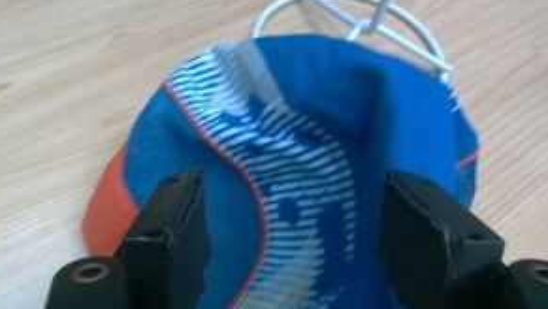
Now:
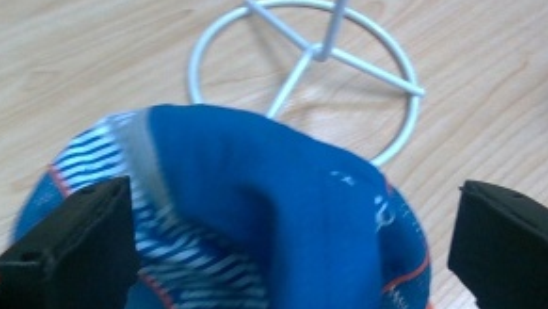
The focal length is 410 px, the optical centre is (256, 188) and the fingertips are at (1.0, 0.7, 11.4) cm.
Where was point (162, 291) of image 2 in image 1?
[255, 185]
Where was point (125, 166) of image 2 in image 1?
[229, 83]
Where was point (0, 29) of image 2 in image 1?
out of view
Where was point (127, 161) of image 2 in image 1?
[231, 78]
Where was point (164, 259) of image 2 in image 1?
[267, 147]
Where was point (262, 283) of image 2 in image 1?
[349, 165]
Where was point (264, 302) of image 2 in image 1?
[349, 181]
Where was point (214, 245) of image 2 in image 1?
[310, 136]
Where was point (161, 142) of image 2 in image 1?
[270, 56]
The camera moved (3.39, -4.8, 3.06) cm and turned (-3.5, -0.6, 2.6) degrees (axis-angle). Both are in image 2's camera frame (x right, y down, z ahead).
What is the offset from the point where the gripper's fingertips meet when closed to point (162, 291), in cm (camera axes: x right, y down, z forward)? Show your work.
Same point in image 1: (255, 185)
Lens distortion: small
Corrected for the turn = (255, 185) rotated by (3.5, 0.6, -2.6) degrees = (259, 160)
Shift in y = 160 - 291 = -131 px
Pixels from centre = 160 - 188 = -28 px
Depth = (focal length * move down - pixels from centre * move ahead) / shift = (410 * (-4.8) - (-28) * 3.06) / (-131) = (-1968 - (-85.68)) / (-131) = -1882.32 / (-131) = 14.4 cm
Right of the camera = (x - centre x) * depth / focal length = (162 - 256) * 14.4 / 410 = -3.3 cm
Down from the camera = (y - centre y) * depth / focal length = (291 - 188) * 14.4 / 410 = 3.6 cm
From the fingertips = (right, down, depth) - fingertips = (-3.3, 3.6, 14.4) - (1.0, 0.7, 11.4) = (-4.3, 2.9, 3.0) cm
Between the fingers? no
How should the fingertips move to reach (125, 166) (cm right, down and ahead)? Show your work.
Same point in image 1: (229, 83)
Lens distortion: small
Corrected for the turn = (229, 83) rotated by (3.5, 0.6, -2.6) degrees = (227, 57)
Shift in y = 57 - 166 = -109 px
Pixels from centre = 57 - 188 = -131 px
Depth = (focal length * move down - pixels from centre * move ahead) / shift = (410 * (-4.8) - (-131) * 3.06) / (-109) = (-1968 - (-400.86)) / (-109) = -1567.14 / (-109) = 14.4 cm
Right of the camera = (x - centre x) * depth / focal length = (125 - 256) * 14.4 / 410 = -4.6 cm
Down from the camera = (y - centre y) * depth / focal length = (166 - 188) * 14.4 / 410 = -0.8 cm
From the fingertips = (right, down, depth) - fingertips = (-4.6, -0.8, 14.4) - (1.0, 0.7, 11.4) = (-5.6, -1.5, 3.0) cm
Between the fingers? no
